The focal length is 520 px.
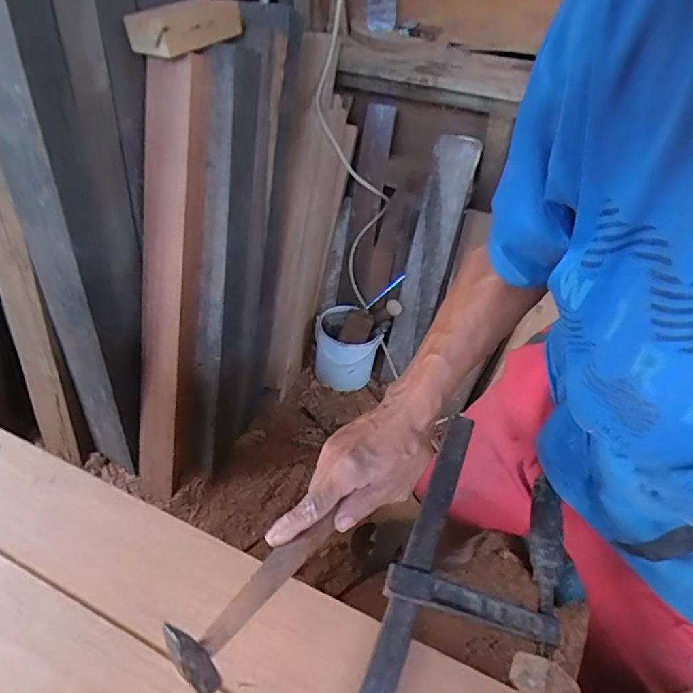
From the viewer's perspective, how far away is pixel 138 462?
1.299 meters

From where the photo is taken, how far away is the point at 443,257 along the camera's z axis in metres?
1.399

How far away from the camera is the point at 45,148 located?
882 mm

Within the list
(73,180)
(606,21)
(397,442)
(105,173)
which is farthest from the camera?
(105,173)

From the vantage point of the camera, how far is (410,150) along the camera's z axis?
58.34 inches

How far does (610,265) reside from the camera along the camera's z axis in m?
0.297

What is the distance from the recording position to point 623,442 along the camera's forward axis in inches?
14.11

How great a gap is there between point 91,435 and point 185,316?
433mm

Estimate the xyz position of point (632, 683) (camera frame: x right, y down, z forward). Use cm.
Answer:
(32.3, 38.0, 58.3)

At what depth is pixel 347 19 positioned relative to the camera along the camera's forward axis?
1362mm

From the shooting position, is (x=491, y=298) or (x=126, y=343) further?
(x=126, y=343)

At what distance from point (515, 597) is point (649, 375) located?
3.371 feet

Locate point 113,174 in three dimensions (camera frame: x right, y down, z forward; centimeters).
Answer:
(-52.4, -38.6, 115.9)

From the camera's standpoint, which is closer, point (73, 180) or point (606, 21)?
point (606, 21)

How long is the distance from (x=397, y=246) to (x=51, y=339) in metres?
0.963

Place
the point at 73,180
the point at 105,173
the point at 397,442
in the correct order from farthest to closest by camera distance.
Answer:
1. the point at 105,173
2. the point at 73,180
3. the point at 397,442

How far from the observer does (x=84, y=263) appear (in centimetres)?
104.9

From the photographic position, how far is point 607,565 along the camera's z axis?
0.578 metres

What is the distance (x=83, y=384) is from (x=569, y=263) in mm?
1154

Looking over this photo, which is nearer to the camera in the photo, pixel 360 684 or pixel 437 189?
pixel 360 684

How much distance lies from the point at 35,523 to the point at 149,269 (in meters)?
0.807

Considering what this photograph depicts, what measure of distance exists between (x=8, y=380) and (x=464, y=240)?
118.7 cm

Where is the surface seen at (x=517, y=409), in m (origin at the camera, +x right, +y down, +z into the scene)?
(0.214, 0.079, 0.646)
